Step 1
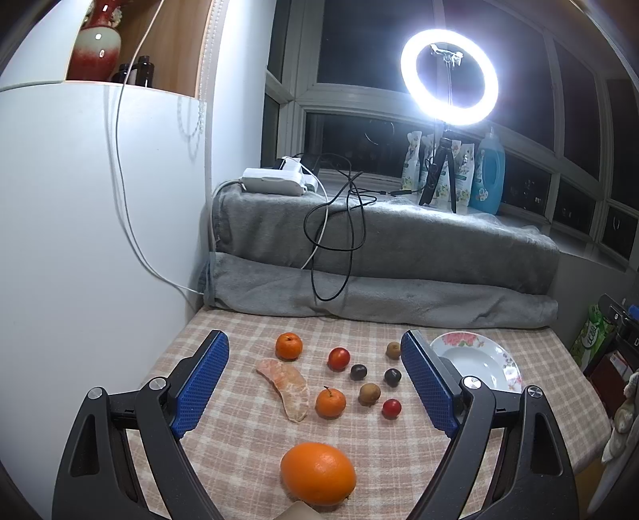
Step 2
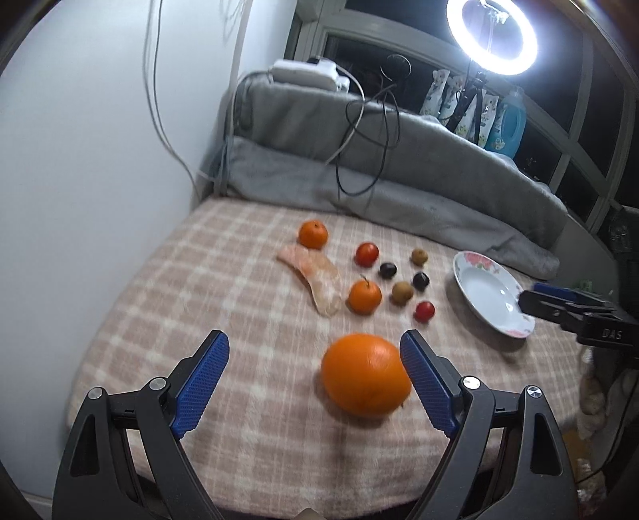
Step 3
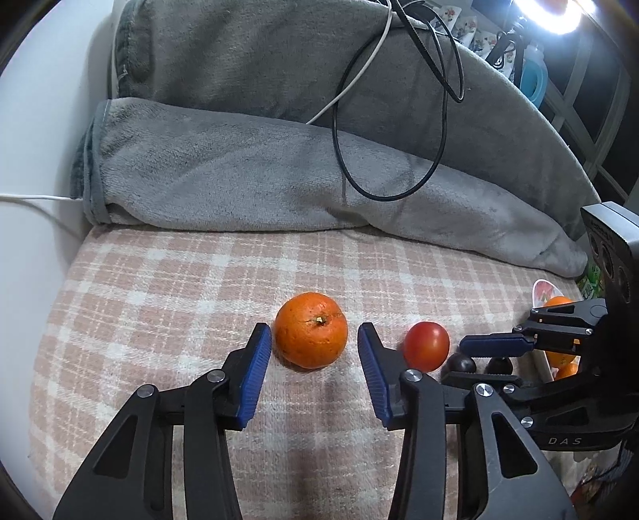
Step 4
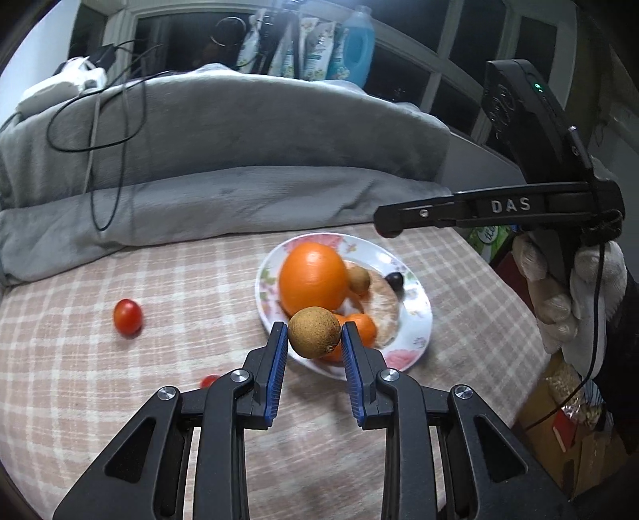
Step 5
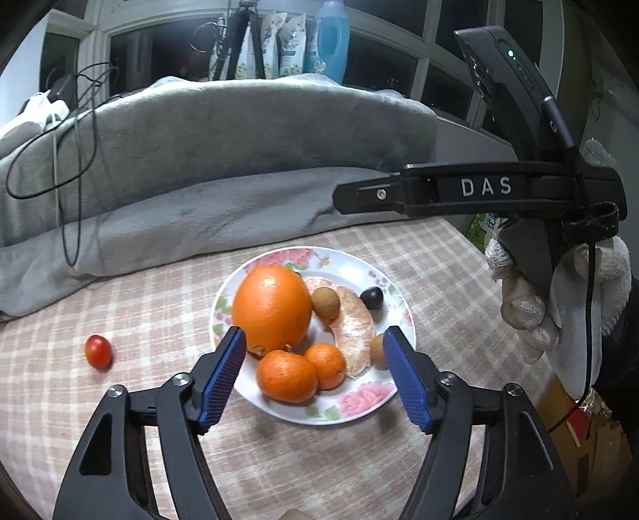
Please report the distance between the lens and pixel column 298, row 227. 0.319 m
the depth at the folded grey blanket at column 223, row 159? 0.270 m
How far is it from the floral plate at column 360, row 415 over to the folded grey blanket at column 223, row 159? 0.302 m
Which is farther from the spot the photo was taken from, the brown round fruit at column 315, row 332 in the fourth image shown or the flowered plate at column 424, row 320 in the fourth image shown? the flowered plate
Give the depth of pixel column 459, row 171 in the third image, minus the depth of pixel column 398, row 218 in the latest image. -0.183 m
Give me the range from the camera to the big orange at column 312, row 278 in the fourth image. 0.195 m
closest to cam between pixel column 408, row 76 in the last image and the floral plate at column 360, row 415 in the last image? the floral plate at column 360, row 415 in the last image
